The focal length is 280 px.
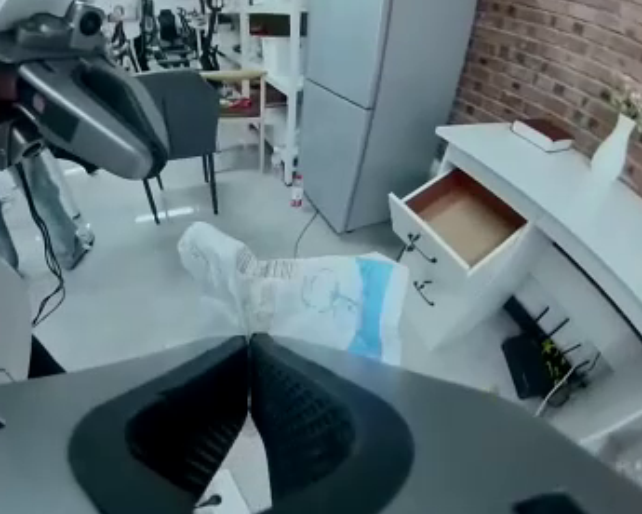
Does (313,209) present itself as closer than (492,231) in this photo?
No

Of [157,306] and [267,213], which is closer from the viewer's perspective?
[157,306]

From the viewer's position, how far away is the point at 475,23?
1.091 meters

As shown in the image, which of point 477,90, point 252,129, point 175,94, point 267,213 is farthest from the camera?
point 252,129

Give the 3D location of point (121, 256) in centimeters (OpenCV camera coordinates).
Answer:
(-104.6, 3.7, 128.6)

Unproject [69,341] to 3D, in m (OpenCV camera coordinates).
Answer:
(-1.047, 0.438, 0.943)

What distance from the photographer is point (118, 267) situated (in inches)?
48.84

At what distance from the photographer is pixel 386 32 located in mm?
875

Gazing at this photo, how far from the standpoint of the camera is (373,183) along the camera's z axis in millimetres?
1454

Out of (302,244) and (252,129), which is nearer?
(302,244)

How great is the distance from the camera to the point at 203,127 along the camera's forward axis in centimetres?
109.8

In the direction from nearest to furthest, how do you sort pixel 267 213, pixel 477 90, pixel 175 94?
1. pixel 175 94
2. pixel 477 90
3. pixel 267 213

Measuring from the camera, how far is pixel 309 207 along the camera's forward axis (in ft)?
5.926

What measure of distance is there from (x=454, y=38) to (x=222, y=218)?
155.1cm

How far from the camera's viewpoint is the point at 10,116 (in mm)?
88

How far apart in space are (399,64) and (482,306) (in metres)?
0.988

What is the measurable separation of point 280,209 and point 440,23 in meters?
1.301

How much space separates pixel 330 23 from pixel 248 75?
603 millimetres

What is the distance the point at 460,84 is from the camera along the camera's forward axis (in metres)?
1.332

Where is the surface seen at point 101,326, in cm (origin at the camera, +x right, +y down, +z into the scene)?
(-93.8, 36.3, 103.4)

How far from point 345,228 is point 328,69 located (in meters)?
0.835

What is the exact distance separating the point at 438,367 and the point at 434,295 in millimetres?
319

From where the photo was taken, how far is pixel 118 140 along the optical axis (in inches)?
4.33
